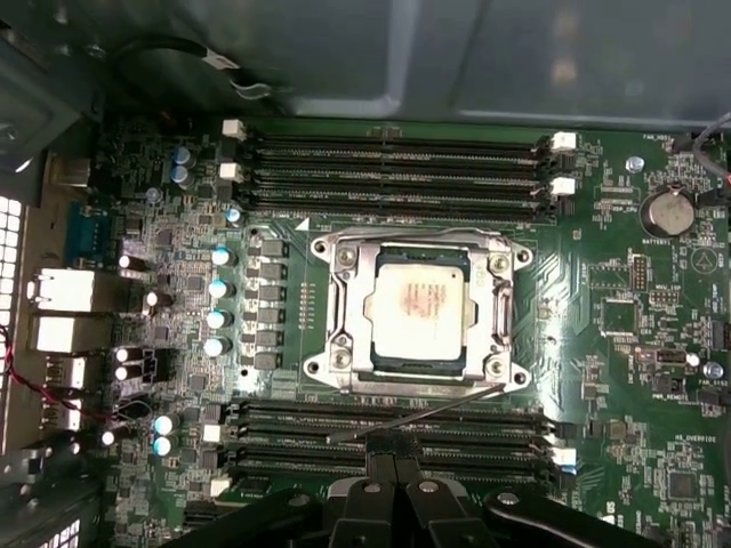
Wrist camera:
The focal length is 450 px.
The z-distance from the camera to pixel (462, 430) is 8 inches.
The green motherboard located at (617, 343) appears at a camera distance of 8 inches.
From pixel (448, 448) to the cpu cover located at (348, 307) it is 3 inches.
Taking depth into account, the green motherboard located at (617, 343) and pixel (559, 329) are 1 inch apart.
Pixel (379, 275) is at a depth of 8 inches.
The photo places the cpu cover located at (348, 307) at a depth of 8 inches.
